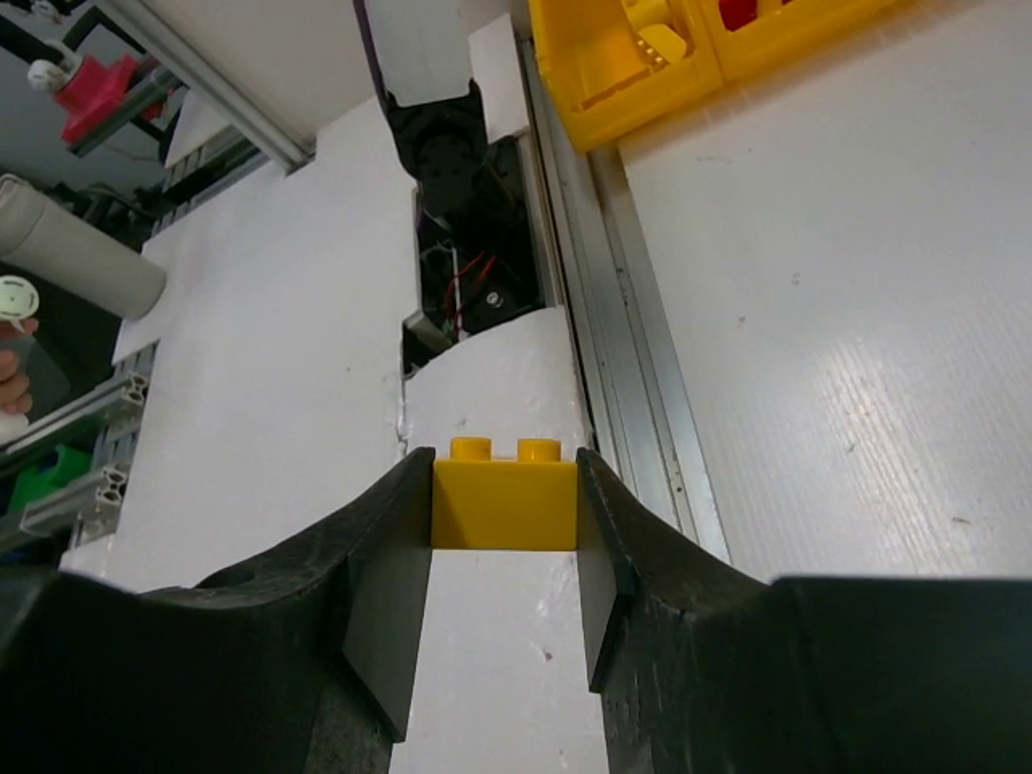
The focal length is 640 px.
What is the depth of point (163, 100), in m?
1.159
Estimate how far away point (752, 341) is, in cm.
38.6
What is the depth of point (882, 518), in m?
0.312
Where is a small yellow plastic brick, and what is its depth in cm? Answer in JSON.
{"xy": [503, 502], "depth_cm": 13.4}
